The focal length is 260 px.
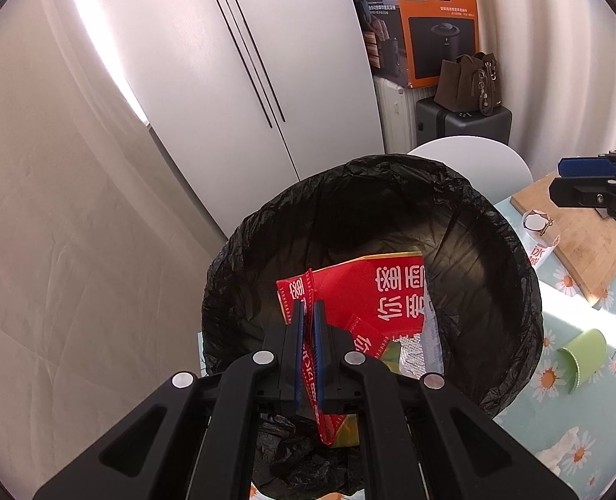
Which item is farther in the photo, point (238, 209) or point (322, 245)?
point (238, 209)

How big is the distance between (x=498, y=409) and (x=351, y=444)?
0.078 m

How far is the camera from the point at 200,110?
890mm

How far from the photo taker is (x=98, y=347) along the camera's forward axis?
34.1 centimetres

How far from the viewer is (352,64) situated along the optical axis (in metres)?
0.912

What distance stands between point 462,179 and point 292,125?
1041 millimetres

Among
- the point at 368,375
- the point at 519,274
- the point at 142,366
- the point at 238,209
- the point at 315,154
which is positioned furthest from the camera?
the point at 238,209

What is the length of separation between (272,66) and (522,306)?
1103mm

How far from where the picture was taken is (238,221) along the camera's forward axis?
4.492 feet

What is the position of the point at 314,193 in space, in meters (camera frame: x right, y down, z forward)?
(0.006, -0.054, 0.241)

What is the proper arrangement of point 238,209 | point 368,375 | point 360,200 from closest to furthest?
point 368,375 → point 360,200 → point 238,209

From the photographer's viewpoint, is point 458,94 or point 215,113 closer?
point 458,94

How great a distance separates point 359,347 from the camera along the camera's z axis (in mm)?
127

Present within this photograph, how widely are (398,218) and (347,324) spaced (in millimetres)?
171

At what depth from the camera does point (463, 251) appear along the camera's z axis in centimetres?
21.7

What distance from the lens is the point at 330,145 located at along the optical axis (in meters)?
1.198

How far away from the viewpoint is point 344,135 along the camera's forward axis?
117.3cm

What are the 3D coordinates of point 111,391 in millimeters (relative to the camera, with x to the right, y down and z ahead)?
(-363, 265, 317)

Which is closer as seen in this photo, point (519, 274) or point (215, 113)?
point (519, 274)

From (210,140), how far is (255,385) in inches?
45.15

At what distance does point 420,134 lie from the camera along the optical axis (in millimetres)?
994

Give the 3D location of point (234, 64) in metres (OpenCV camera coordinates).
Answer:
(-0.289, -0.729, 0.795)

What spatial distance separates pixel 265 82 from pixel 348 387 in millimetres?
1114
